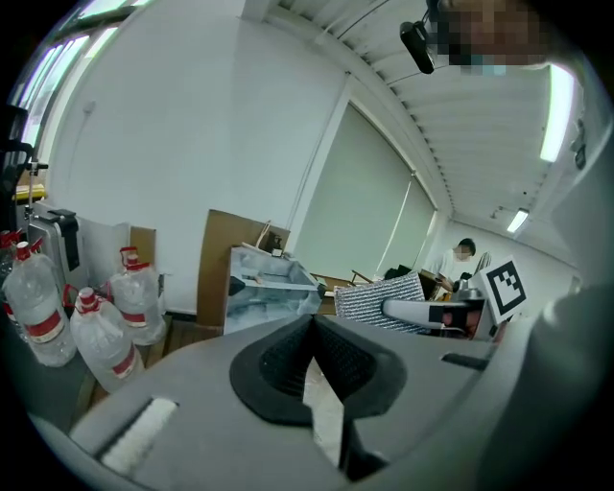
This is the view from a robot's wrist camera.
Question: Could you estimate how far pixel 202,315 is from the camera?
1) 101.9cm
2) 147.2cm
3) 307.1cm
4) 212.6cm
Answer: 1)

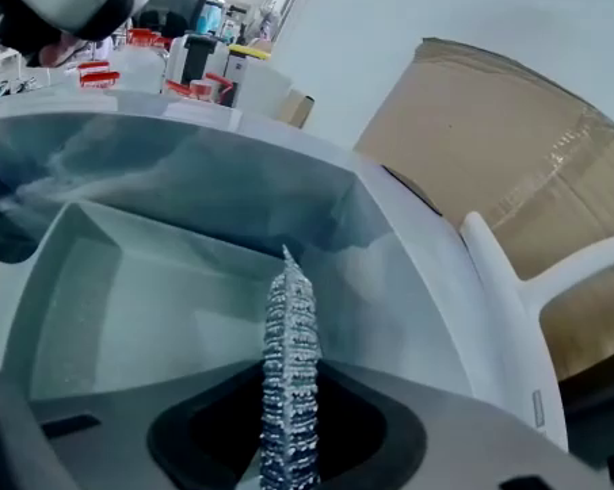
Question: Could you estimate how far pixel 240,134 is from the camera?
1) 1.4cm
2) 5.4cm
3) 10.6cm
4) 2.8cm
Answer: 3)

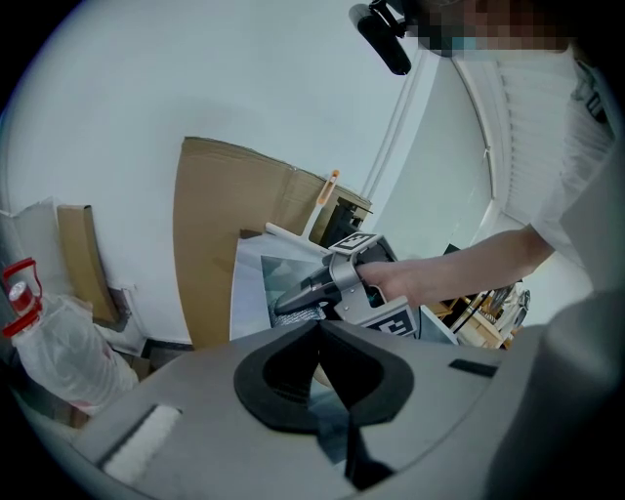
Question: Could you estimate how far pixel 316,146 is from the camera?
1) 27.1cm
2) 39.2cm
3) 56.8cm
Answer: 2)

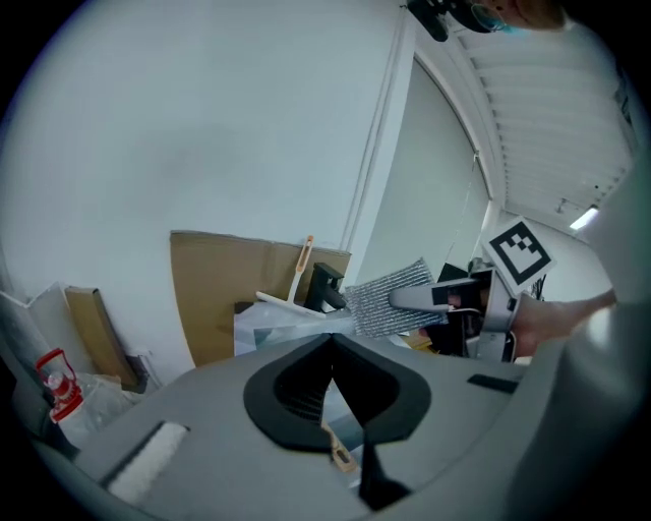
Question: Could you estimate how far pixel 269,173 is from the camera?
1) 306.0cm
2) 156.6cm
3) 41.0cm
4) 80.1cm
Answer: 3)

